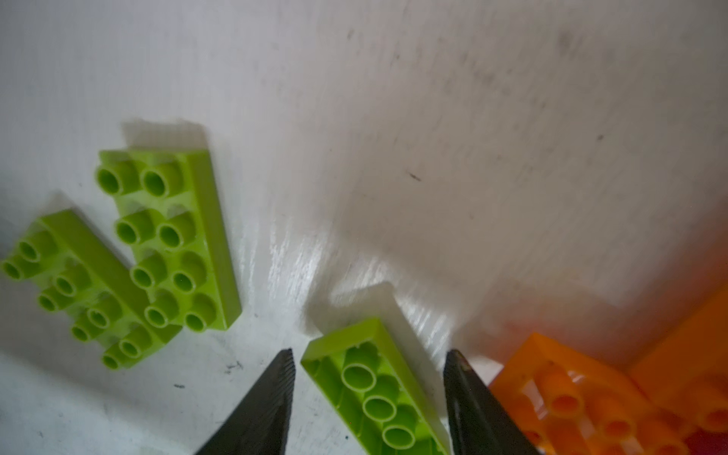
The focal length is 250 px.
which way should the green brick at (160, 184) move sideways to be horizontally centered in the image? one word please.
right
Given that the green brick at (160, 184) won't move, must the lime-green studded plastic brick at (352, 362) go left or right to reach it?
left
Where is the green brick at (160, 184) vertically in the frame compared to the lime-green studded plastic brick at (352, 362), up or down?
up
